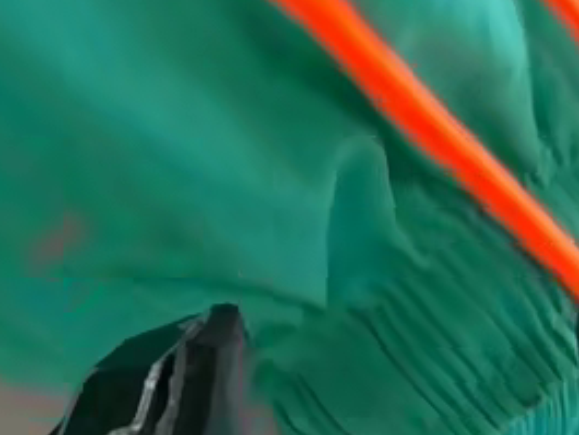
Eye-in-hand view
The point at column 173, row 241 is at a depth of 10cm.
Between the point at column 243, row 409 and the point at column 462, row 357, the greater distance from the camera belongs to the point at column 462, row 357.
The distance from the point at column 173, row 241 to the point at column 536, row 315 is 5cm.
